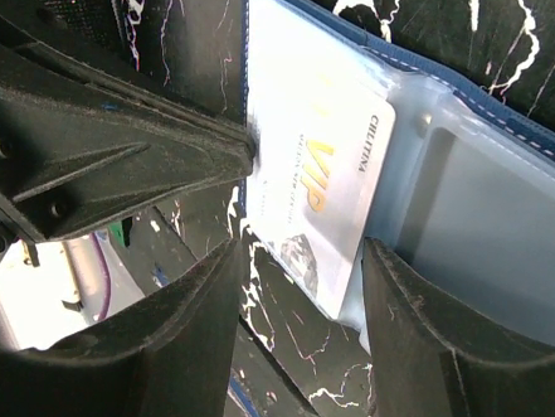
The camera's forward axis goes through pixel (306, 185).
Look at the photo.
**Question:** In the camera frame (x right, y down, z forward), what are the coordinates of the white credit card if the origin is placed at the point where the gripper's fingertips meet? Use meters.
**Answer:** 0.006, -0.037, -0.007

